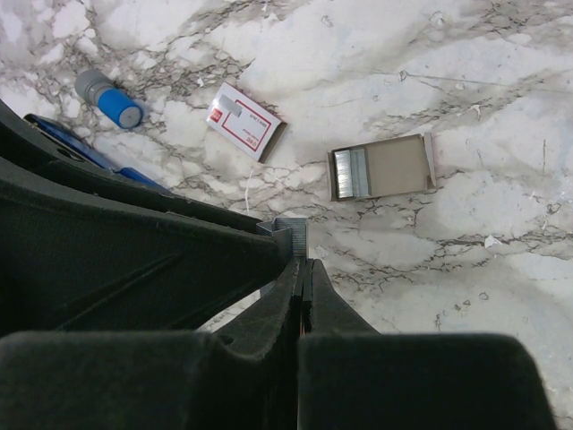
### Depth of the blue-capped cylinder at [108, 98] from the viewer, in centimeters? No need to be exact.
38 centimeters

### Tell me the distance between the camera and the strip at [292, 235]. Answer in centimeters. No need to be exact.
14 centimeters

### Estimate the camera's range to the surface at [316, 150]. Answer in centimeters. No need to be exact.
31 centimeters

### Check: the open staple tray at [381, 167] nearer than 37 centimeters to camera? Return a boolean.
true

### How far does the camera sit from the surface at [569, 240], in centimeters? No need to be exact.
23 centimeters

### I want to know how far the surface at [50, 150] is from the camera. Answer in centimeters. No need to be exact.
14 centimeters

